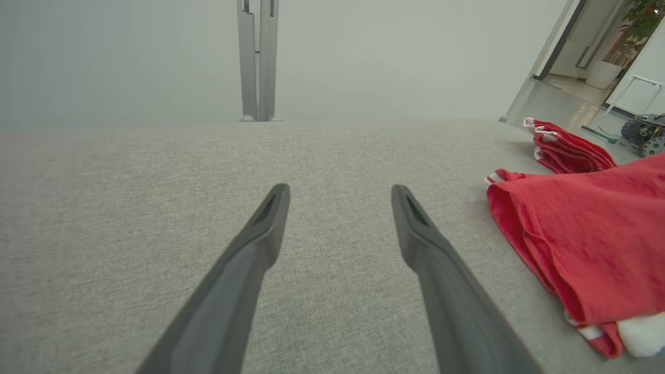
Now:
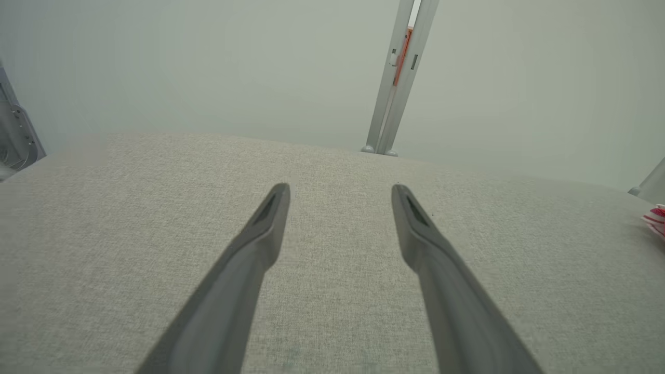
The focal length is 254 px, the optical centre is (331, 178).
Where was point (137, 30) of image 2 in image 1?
out of view
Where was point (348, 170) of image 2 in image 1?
[176, 148]
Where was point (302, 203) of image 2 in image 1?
[79, 213]
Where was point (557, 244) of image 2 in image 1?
[427, 185]
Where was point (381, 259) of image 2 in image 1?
[193, 269]
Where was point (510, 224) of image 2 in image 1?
[378, 174]
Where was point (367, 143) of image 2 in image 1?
[244, 113]
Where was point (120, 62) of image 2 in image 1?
out of view
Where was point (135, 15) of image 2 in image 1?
out of view
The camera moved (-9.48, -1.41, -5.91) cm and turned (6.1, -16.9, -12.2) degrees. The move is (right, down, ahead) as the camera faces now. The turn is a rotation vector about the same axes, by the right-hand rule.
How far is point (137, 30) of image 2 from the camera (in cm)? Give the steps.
Match in image 1: out of view, so can't triangulate
Depth by eye ≈ 57.2 cm
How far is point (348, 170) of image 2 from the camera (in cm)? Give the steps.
Match in image 1: (176, 148)
Lens distortion: small
Corrected for the turn = (176, 148) rotated by (-6.1, 16.9, 12.2) degrees = (272, 156)
Disparity in x = 272 − 348 = -76 px
Pixels from centre = 272 − 331 = -59 px
Depth = (focal length × move right − pixels from centre × move ahead) ÷ disparity = (254 × (-9.48) − (-59) × (-5.91)) ÷ (-76) = (-2407.92 − 348.69) ÷ (-76) = -2756.61 ÷ (-76) = 36.3 cm
